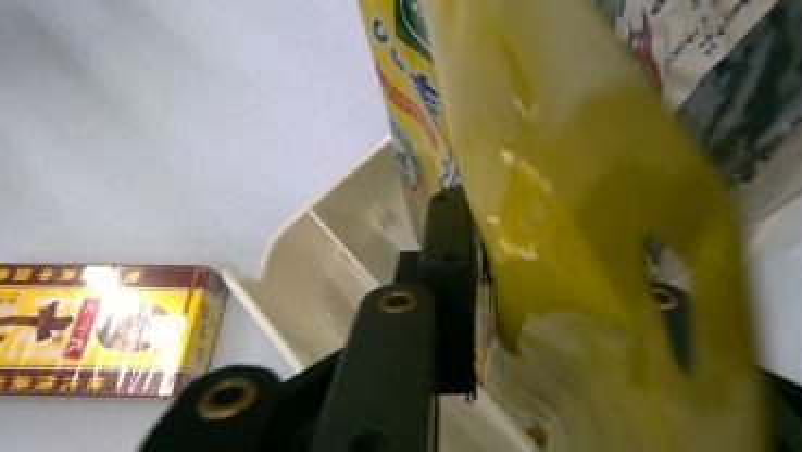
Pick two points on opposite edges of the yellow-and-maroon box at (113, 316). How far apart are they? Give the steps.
Physical span ≈ 5.9 cm
Edge pixels: (112, 394), (114, 265)
Span in the image = √((114 − 112)² + (394 − 265)²) = 129 px
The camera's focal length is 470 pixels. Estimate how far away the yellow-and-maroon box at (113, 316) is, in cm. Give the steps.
Distance from the camera = focal length × physical span ÷ span in the image = 470 × 5.9 ÷ 129 = 21.5 cm
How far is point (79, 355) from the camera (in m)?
0.207
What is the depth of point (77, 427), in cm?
21.7
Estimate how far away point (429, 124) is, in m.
0.112
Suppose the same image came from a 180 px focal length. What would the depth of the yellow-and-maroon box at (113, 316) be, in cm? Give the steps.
Distance from the camera = focal length × physical span ÷ span in the image = 180 × 5.9 ÷ 129 = 8.2 cm
